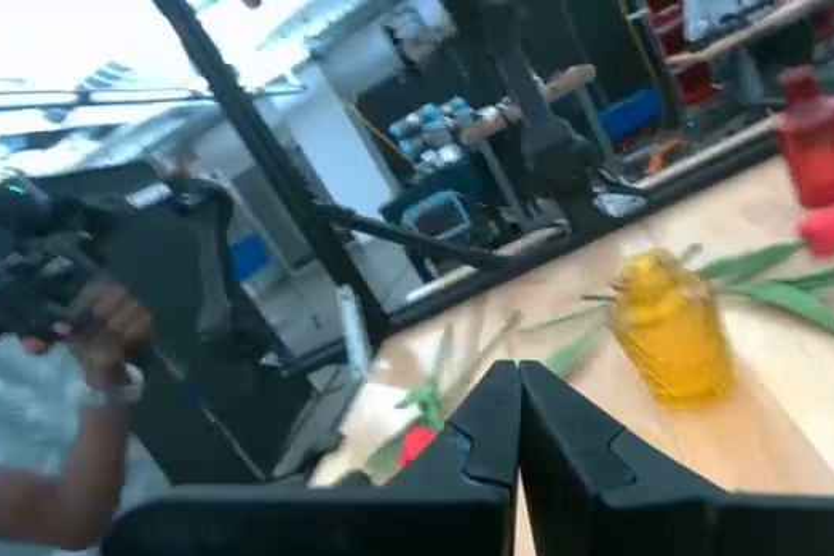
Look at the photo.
Pulling the yellow vase toward the side edge of the photo it's farthest from: left or right?

left

To drag the yellow vase toward the middle of the image, which side of it do you hold, right or left?

left

